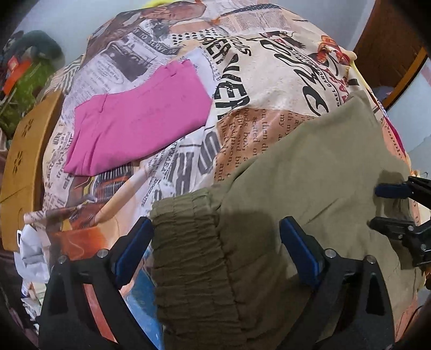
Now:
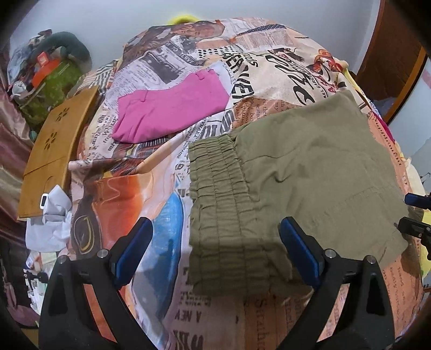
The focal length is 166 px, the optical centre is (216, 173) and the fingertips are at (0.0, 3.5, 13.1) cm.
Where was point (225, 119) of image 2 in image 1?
[206, 146]
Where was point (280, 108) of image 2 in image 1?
[287, 122]
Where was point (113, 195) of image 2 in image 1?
[78, 253]
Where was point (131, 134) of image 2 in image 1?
[86, 164]
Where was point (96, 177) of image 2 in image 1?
[57, 226]
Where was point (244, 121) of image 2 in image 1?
[234, 149]
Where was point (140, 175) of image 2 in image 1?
[101, 225]
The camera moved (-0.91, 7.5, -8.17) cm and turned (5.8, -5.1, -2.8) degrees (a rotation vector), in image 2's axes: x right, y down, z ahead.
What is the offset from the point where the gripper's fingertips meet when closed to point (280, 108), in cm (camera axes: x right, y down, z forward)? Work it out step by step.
Same point in image 1: (287, 122)
Lens distortion: too large to triangulate
Depth ≈ 25.5 cm
Right of the camera ≈ 11.1 cm
Down from the camera ≈ -11.3 cm
Offset = (right, down, depth) − fingertips = (11.1, -11.3, 25.5) − (0.0, 3.5, 13.1) = (11.1, -14.8, 12.4) cm
Between the fingers? no
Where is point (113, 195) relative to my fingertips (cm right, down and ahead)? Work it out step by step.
Same point in image 1: (78, 253)
Lens distortion: too large to triangulate
Depth ≈ 22.8 cm
Right of the camera ≈ -16.5 cm
Down from the camera ≈ 3.5 cm
Offset = (right, down, depth) − fingertips = (-16.5, 3.5, 22.8) − (0.0, 3.5, 13.1) = (-16.5, 0.0, 9.7) cm
Between the fingers? no
